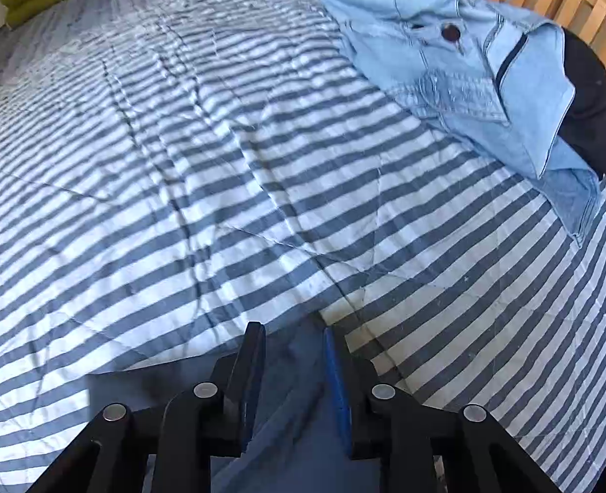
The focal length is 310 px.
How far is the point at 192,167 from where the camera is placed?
0.219 metres

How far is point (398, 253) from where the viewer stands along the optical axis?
0.201 m

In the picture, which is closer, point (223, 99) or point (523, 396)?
point (523, 396)

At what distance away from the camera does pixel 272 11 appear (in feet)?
1.104

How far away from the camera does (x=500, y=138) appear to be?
23.3 cm

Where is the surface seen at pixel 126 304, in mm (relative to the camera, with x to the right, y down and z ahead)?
(-116, 38, 175)

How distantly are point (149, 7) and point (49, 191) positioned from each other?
1.378 ft

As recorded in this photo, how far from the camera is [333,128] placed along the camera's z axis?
0.798 ft

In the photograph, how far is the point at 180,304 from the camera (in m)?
0.178

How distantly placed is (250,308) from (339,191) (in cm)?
10.4

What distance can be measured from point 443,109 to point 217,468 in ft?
1.093

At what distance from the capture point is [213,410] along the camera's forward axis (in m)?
0.070

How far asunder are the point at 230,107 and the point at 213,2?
11.56 inches

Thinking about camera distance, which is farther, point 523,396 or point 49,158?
point 49,158

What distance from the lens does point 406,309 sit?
18.5 centimetres

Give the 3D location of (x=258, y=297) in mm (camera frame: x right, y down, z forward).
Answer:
(-27, 31, 184)

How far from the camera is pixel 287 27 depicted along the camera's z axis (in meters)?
0.312

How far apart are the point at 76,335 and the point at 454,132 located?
1.168ft

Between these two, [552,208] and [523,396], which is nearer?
[523,396]

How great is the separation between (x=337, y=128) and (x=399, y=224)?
0.098 m

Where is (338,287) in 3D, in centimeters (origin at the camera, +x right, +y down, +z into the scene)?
(2.2, 2.6, 18.9)
